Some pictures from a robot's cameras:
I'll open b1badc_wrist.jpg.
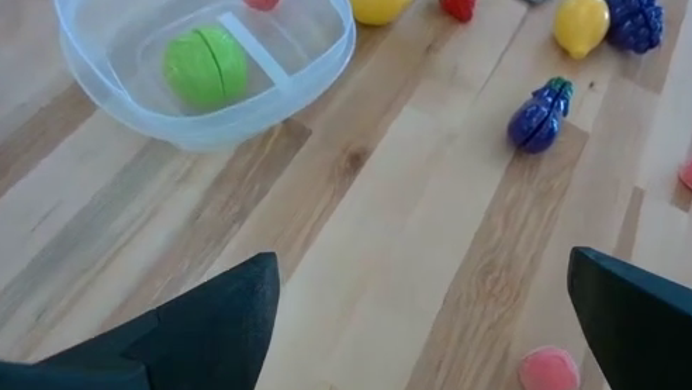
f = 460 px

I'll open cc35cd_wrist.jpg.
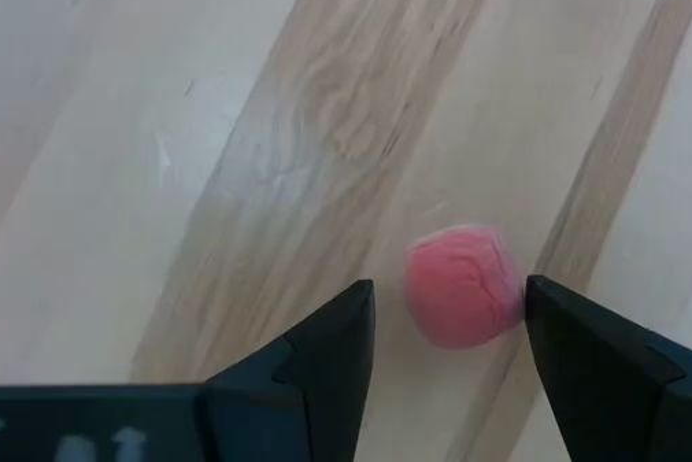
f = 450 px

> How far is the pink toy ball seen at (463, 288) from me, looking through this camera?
0.114 meters
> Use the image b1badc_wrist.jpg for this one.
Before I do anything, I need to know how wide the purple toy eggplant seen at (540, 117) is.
0.030 meters
